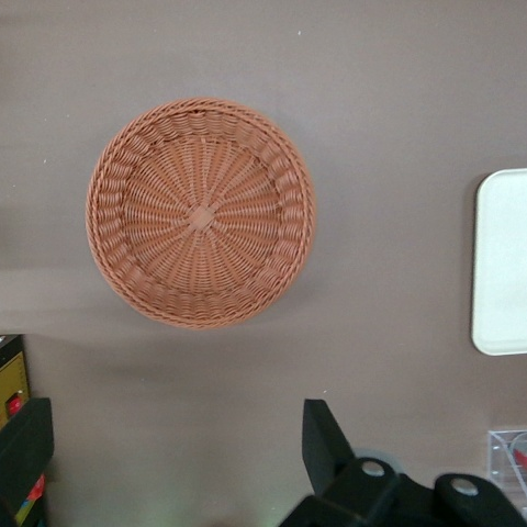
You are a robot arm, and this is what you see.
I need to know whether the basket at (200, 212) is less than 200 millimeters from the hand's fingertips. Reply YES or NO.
NO.

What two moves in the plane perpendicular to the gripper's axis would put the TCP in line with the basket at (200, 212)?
Left: 2 millimeters, up: 59 millimeters.

